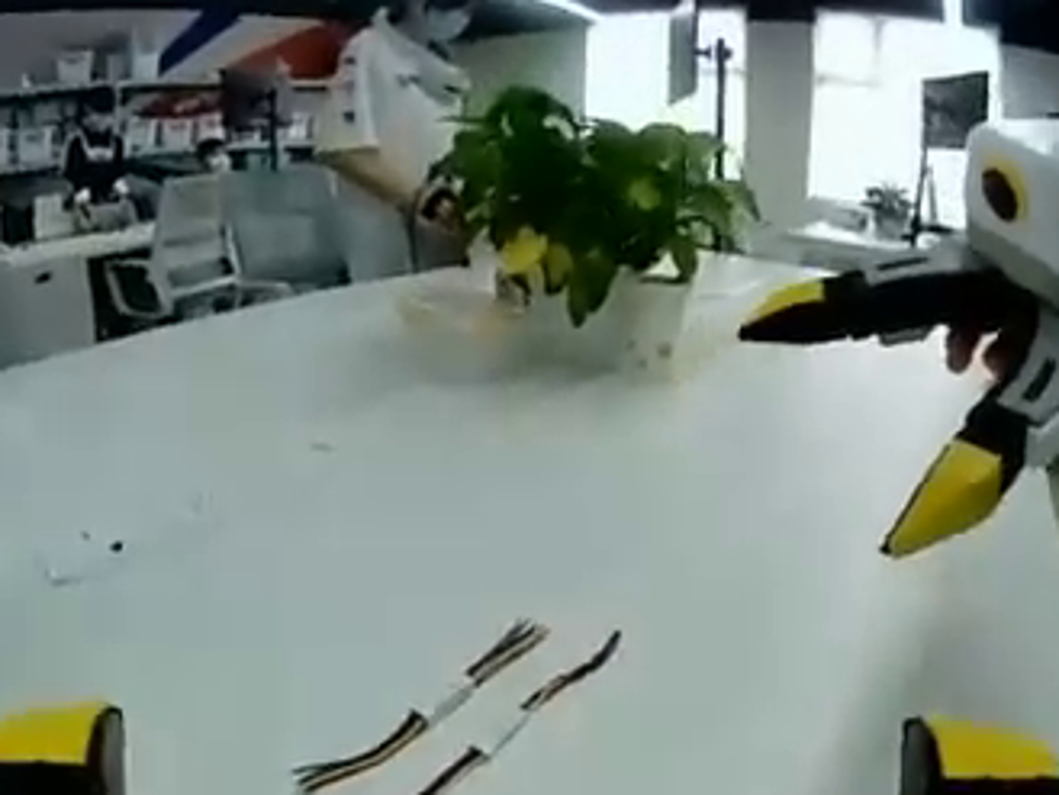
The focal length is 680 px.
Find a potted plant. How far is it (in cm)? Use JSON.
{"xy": [603, 217], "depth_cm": 71.3}
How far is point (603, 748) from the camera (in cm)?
27.6
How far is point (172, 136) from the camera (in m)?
4.977
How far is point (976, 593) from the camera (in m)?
0.370
